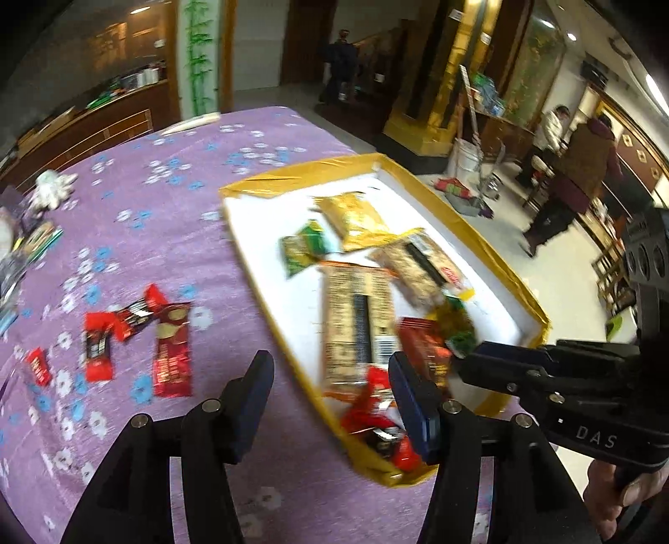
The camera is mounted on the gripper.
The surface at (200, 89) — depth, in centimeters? 85.8 centimeters.
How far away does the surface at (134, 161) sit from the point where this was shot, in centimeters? 34.5 centimeters.
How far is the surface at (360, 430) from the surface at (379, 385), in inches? 1.3 inches.
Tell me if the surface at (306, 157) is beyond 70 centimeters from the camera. No.
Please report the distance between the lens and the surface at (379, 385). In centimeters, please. 16.5 centimeters.
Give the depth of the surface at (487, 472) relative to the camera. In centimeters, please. 14.5 centimeters.
